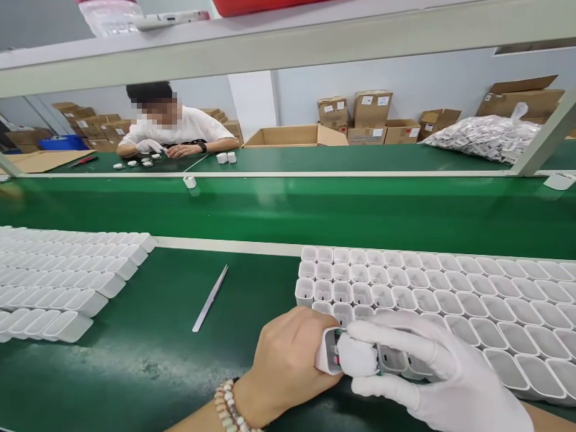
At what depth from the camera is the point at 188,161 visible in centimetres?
116.1

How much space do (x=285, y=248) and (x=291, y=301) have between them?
11.9cm

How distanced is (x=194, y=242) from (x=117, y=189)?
100.2 cm

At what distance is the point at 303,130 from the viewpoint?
145.5 cm

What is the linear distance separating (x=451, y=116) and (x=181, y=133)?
10.660ft

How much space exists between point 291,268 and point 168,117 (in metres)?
1.032

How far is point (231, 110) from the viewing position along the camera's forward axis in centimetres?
321.0

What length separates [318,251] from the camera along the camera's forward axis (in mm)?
436

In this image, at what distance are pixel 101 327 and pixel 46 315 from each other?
0.087 meters

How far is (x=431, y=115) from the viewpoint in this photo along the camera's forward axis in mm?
2976

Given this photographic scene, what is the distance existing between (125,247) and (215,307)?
0.904 ft

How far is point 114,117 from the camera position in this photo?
3.792 meters

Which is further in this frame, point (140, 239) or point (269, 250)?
point (140, 239)

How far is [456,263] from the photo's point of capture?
397mm

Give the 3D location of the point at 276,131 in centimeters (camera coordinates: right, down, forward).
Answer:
(-7.8, -72.9, 148.4)

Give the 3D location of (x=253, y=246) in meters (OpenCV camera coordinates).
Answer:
(-0.068, 0.078, 0.438)

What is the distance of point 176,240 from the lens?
519 millimetres

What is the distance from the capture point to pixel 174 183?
122.3 centimetres

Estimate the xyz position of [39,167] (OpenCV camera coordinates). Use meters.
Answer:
(-1.397, -0.357, 1.199)
